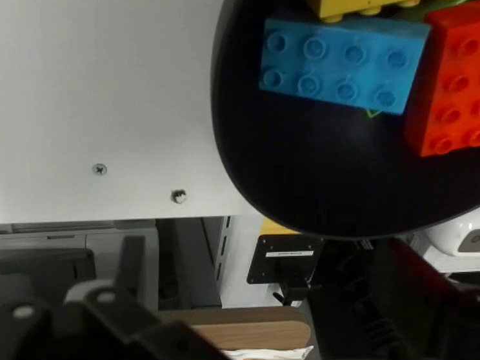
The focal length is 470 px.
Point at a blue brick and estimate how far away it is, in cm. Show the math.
Position in the image: (343, 62)
Opposite edges: (262, 45), (416, 70)
Size in pixels = sqrt((416 - 262)**2 + (70 - 45)**2) = 156 px
Actual size ~ 6.5 cm
Distance = focal length * actual size / size in pixels = 470 * 6.5 / 156 = 19.6 cm
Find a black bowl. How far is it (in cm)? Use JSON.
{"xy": [323, 166], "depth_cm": 24.3}
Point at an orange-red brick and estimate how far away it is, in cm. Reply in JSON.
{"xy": [478, 28], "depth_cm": 18.9}
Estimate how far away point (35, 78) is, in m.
0.23
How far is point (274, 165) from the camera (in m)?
0.22
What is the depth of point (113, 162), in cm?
26.3
